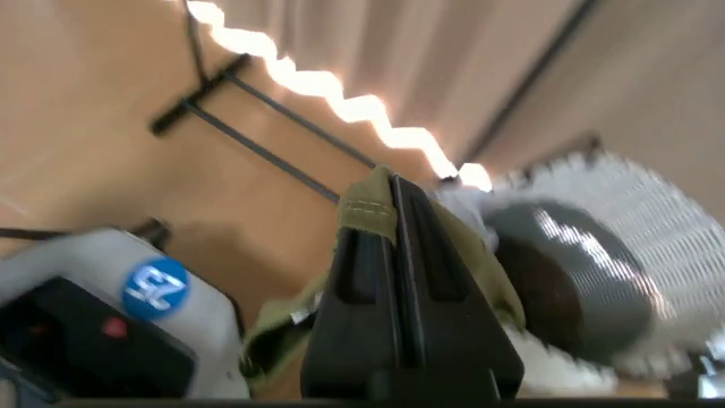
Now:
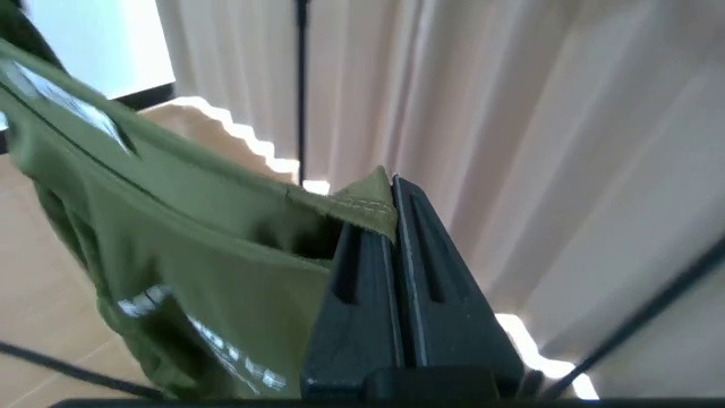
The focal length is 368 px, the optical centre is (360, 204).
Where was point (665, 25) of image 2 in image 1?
out of view
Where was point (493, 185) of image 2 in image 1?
out of view
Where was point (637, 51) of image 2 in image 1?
out of view
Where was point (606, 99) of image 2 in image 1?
out of view
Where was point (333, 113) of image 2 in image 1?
out of view
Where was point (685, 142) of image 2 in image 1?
out of view
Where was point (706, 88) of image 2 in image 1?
out of view
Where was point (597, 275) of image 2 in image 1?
[505, 74]
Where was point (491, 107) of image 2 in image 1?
out of view
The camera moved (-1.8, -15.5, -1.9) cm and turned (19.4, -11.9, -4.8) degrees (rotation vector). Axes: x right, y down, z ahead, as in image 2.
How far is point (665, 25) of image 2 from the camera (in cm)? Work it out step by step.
Same point in image 1: out of view, so can't triangulate
Depth by eye ≈ 55.4 cm
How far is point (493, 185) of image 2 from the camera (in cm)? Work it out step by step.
Same point in image 1: out of view, so can't triangulate
Depth by eye ≈ 90.1 cm
